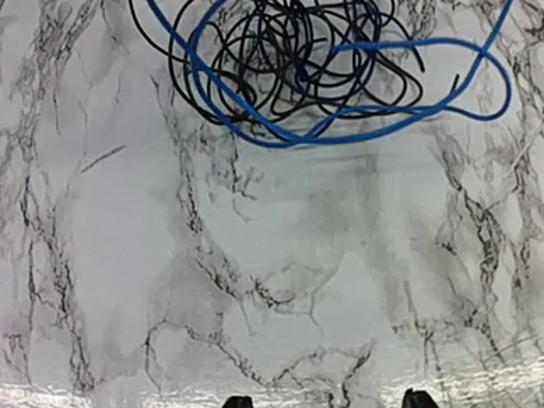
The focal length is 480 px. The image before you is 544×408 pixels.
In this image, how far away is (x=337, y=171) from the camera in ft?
0.750

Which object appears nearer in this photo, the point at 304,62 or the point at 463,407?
the point at 463,407

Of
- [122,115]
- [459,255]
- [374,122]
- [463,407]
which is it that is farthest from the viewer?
[122,115]

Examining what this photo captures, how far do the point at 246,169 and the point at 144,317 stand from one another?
8.7cm

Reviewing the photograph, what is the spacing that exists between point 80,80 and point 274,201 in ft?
0.489

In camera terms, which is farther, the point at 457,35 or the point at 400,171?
the point at 457,35

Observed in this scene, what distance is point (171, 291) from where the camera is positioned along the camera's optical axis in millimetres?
220

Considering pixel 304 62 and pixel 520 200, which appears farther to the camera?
pixel 304 62

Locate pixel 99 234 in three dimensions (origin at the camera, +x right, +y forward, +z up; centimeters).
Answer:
(-8.8, 23.7, -1.6)

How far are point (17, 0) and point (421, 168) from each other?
322 mm

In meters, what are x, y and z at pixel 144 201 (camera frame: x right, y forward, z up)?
(-0.064, 0.239, 0.001)

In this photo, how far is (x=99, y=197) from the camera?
0.801ft

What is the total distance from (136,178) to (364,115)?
0.121 m

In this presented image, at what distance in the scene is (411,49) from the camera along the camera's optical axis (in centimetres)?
24.6

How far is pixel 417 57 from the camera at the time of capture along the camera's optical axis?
24.4 centimetres

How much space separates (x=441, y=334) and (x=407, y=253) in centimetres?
3.9

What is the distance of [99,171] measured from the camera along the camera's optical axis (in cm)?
25.1

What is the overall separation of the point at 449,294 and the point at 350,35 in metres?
0.150

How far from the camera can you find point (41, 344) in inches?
8.66

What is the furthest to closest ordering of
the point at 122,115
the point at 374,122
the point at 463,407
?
the point at 122,115 > the point at 374,122 > the point at 463,407

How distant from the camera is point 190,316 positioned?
8.44 inches

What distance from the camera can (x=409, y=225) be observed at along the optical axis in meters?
0.213

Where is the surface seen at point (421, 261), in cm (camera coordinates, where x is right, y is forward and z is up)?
(6.6, 20.6, -2.6)
